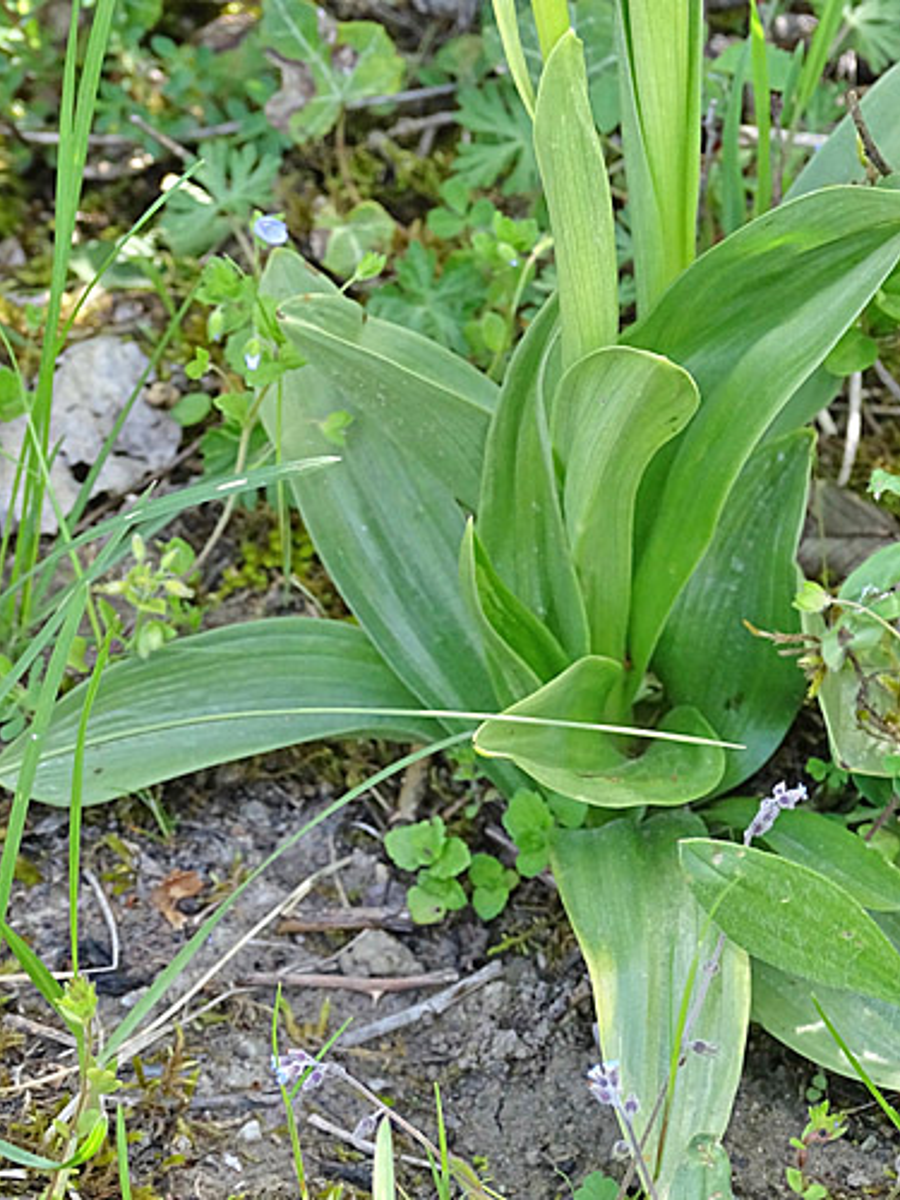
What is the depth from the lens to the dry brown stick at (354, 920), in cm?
79.0
